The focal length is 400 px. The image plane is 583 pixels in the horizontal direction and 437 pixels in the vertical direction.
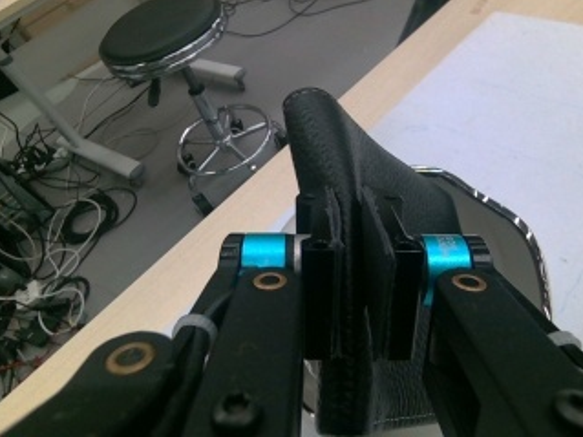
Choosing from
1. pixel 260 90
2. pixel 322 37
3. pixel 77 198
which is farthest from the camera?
pixel 322 37

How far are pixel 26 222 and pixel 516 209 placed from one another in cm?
149.6

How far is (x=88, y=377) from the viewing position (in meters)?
0.056

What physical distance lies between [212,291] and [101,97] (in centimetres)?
206.3

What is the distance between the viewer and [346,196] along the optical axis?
0.110 metres

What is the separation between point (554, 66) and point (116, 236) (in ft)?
4.073

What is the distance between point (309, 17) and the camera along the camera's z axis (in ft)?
5.979

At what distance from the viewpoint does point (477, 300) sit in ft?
0.220

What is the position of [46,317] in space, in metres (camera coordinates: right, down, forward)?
(-0.701, 0.284, 1.163)

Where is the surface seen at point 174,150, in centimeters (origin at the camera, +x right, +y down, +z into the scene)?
(-42.6, -24.8, 146.8)

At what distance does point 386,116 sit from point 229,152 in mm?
949

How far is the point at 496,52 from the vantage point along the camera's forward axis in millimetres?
393

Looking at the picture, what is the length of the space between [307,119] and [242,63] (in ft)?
5.674

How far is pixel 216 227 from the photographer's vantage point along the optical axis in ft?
1.182

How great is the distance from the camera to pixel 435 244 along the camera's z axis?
0.276 feet

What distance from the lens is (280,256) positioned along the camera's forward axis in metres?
0.088

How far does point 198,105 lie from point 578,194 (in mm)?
1021

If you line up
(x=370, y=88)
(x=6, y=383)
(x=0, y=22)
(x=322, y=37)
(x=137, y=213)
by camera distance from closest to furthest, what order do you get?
(x=370, y=88) → (x=0, y=22) → (x=6, y=383) → (x=137, y=213) → (x=322, y=37)

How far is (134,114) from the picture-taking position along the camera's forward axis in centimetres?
170.2

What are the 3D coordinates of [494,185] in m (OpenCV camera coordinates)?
(0.155, -0.025, 0.295)

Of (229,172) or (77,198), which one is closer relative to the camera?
(229,172)

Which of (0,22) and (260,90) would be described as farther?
(260,90)

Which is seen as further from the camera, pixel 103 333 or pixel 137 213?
pixel 137 213
